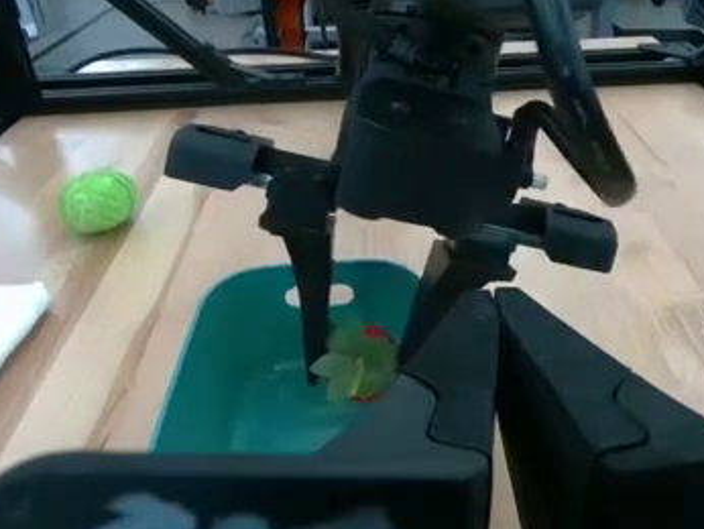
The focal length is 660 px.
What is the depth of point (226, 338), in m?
0.327
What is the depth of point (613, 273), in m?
0.424
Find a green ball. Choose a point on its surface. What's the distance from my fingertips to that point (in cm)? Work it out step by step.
Where the fingertips would meet: at (489, 314), depth ≈ 10.9 cm
Green ball: at (100, 196), depth ≈ 46.2 cm
Forward = object depth - fingertip depth = 46.2 - 10.9 = 35.3 cm
Right of the fingertips ≈ -23.9 cm
Down from the fingertips ≈ -2.3 cm
Straight-line distance = √(forward² + right² + down²) = √(35.3² + (-23.9)² + (-2.3)²) = 42.7 cm
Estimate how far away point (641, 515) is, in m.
0.049
